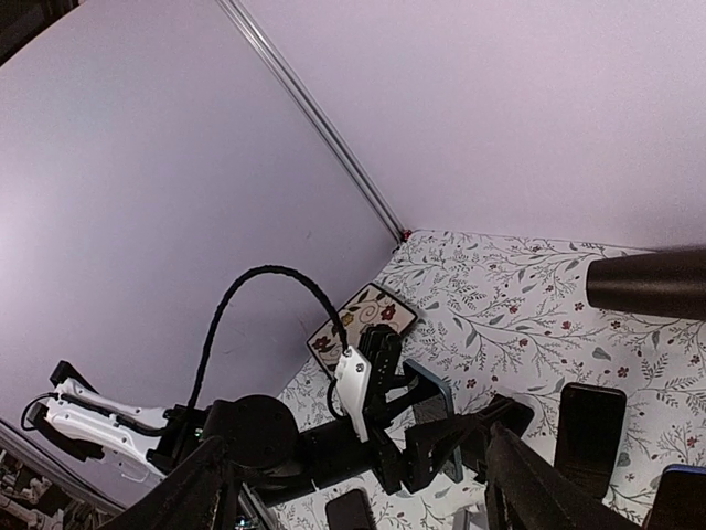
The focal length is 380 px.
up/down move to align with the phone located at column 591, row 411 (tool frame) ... Down: 0.175 m
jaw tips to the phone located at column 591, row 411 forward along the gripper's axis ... 0.148 m
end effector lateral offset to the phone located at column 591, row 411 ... Right: 0.235 m
